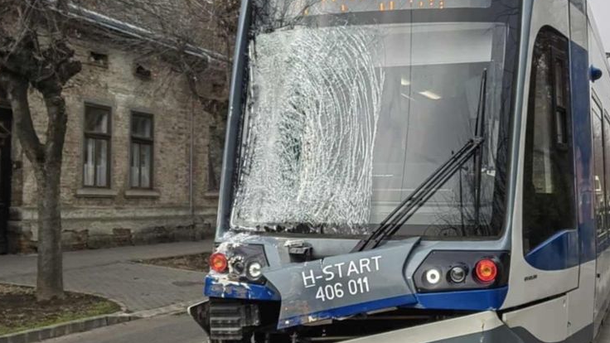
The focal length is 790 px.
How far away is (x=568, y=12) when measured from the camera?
5.57 metres

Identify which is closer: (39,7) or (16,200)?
(39,7)

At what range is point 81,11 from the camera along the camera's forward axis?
42.4ft

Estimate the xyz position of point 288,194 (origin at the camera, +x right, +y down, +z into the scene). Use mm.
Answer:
(-104, 146, 5056)

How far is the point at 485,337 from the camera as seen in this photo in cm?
416

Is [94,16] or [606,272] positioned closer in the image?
[606,272]

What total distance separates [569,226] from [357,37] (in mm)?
1917

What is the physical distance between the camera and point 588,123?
602cm

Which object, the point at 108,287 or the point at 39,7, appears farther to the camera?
the point at 108,287

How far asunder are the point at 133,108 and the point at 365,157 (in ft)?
57.6

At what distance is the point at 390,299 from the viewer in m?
4.30

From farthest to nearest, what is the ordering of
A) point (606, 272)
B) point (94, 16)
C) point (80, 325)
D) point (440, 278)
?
point (94, 16), point (80, 325), point (606, 272), point (440, 278)

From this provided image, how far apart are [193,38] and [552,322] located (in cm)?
1500

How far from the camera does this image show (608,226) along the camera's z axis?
7645 mm

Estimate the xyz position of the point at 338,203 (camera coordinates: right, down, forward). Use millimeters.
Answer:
(210, 197, 4870)

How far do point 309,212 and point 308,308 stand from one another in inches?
27.8

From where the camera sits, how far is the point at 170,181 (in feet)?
76.3

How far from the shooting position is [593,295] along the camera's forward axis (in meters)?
6.00

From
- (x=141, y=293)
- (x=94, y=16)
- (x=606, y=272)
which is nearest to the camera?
(x=606, y=272)

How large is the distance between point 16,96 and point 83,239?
27.2 ft

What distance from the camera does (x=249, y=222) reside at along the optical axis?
5103 millimetres

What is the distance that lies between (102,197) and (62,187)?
4.83 feet

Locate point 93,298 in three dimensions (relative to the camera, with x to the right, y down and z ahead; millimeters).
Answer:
(-3256, 1972, 12528)
